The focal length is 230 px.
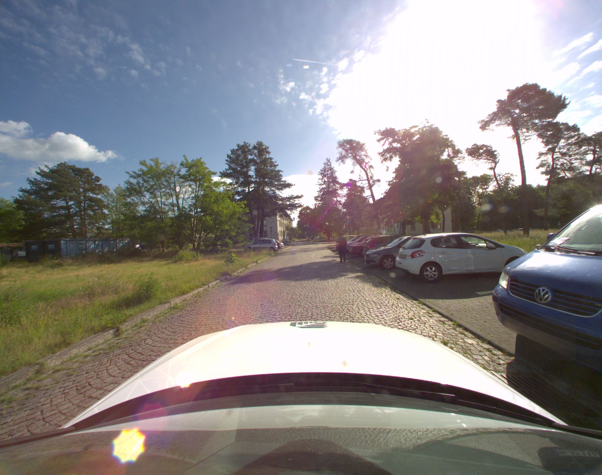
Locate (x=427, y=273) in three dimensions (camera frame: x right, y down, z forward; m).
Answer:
(3.78, 1.12, 6.96)

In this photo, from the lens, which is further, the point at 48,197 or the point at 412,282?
the point at 48,197

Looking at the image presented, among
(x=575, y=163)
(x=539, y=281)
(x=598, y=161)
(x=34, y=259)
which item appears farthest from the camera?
(x=575, y=163)

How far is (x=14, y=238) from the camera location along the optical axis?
39.9 metres

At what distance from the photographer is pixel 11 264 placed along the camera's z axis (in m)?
12.9

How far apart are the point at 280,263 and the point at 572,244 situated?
11.9 m

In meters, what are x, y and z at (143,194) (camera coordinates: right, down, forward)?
(-16.84, -4.31, 23.51)

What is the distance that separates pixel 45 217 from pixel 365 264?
62.9 meters

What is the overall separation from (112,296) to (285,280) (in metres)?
4.68

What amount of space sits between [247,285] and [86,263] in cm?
1560

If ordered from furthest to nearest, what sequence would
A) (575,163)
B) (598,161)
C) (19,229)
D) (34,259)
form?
(19,229), (575,163), (598,161), (34,259)

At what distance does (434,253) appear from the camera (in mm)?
7001

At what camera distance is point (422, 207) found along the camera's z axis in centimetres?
2365

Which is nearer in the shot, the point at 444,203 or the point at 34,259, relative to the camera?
the point at 34,259

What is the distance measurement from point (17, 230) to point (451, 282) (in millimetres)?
64085

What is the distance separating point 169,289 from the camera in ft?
21.1

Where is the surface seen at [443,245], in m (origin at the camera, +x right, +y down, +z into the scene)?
(4.32, 0.28, 7.03)

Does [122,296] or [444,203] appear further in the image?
[444,203]

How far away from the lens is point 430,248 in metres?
7.07

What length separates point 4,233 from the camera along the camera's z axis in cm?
4693

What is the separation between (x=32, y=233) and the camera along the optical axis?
41.9 m

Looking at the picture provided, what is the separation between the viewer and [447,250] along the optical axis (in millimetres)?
7009

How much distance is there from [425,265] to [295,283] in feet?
13.5
